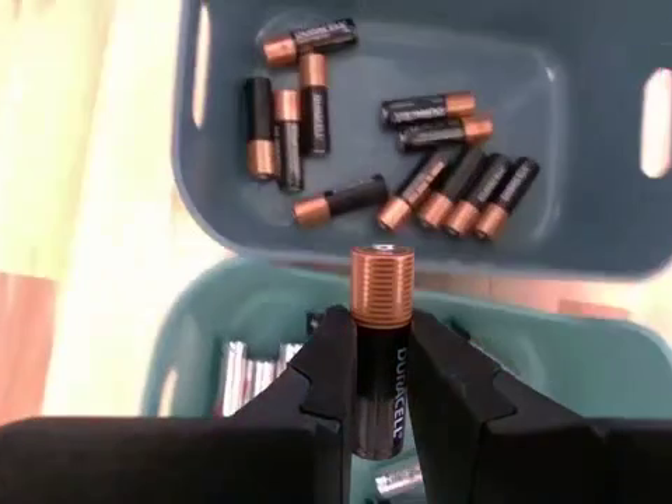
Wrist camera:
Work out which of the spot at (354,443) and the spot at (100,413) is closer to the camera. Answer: spot at (354,443)
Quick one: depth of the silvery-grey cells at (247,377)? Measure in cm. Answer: 22.1
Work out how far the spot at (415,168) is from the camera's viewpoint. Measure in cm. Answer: 23.9
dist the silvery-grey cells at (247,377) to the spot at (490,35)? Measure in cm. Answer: 21.9
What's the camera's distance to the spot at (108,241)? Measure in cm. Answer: 22.5
